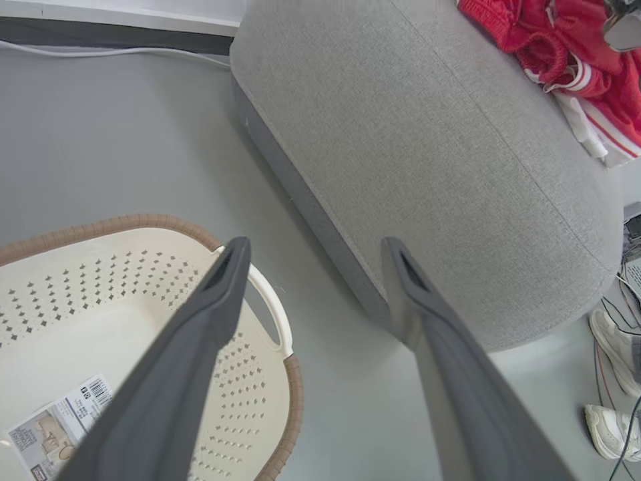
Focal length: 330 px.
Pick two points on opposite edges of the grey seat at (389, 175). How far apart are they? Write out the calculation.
Real size ≈ 28.7 cm
Edge pixels: (312, 227), (530, 82)
Size in pixels = √((530 − 312)² + (227 − 82)²) = 262 px
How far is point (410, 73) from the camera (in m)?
0.308
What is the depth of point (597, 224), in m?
0.283
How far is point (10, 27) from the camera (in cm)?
37.2
